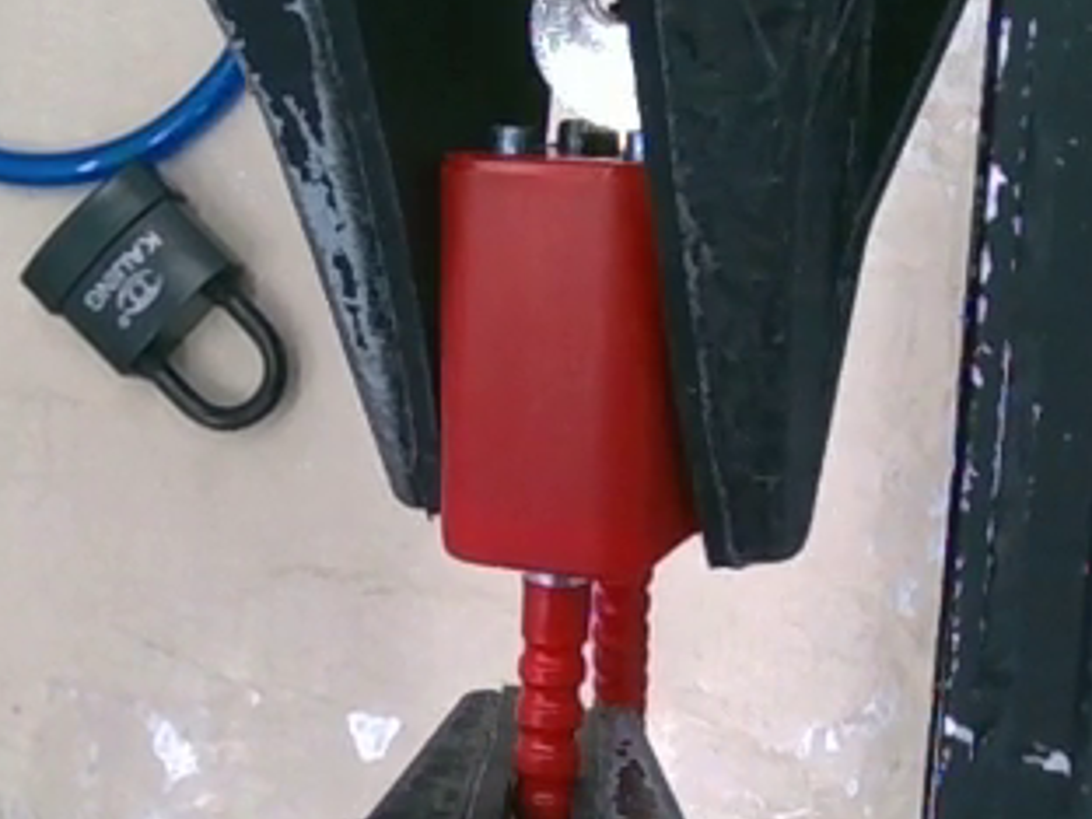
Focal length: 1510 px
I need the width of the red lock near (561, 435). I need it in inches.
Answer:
The red lock near (561, 435): about 0.6 inches.
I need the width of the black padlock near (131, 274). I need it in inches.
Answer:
The black padlock near (131, 274): about 2.0 inches.
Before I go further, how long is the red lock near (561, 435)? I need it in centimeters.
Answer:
Looks like 3.0 centimeters.
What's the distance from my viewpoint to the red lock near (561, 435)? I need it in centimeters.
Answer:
Somewhere near 10.7 centimeters.
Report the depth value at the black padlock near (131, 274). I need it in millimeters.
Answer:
Its depth is about 479 millimeters.
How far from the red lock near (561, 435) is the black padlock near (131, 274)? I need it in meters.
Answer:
Around 0.408 meters.
